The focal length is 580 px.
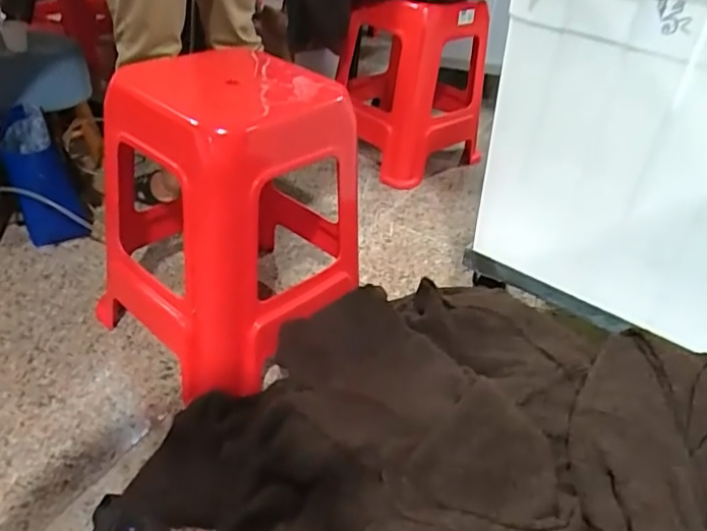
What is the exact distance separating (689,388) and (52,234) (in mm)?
1357

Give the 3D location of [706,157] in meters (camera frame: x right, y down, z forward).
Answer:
(0.502, -0.154, 0.834)

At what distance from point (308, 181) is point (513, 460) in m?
1.182

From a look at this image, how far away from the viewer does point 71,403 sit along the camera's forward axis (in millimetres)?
1016

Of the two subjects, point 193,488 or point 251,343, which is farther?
point 251,343

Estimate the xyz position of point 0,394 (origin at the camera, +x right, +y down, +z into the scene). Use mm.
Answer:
(-626, 228, 1021)

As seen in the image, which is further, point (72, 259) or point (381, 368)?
point (72, 259)

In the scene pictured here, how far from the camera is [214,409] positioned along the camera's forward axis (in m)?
0.931

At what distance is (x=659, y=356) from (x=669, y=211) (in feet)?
0.747

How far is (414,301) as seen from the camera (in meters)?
1.111

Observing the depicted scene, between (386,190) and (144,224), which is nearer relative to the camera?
(144,224)

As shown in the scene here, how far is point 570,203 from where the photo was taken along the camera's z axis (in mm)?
1038

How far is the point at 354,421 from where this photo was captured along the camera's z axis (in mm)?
809

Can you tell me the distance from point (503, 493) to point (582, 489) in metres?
0.144

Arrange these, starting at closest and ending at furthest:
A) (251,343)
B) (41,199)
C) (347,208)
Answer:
(251,343)
(347,208)
(41,199)

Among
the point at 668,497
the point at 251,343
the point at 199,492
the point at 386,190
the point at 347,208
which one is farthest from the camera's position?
the point at 386,190

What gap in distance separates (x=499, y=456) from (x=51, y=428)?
0.728 m

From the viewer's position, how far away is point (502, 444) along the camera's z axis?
773 millimetres

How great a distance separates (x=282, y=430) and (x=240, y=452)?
74mm

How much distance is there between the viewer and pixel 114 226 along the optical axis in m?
1.043

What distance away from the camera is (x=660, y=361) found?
2.975ft

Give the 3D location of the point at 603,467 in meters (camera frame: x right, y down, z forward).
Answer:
(0.343, 0.277, 0.804)

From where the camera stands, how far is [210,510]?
0.832 m
